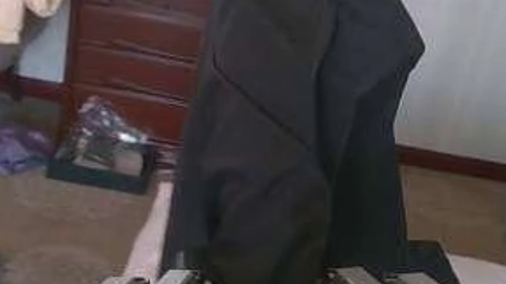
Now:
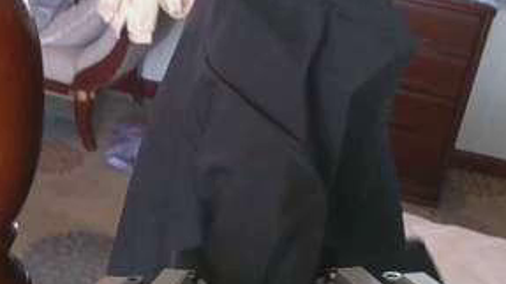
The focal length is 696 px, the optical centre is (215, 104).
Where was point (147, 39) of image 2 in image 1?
[14, 39]
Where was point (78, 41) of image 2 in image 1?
out of view
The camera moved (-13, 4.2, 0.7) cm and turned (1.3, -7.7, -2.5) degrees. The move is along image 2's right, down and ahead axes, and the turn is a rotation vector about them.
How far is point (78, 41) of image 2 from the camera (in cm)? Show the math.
Same point in image 1: out of view, so can't triangulate
Depth ≈ 290.4 cm
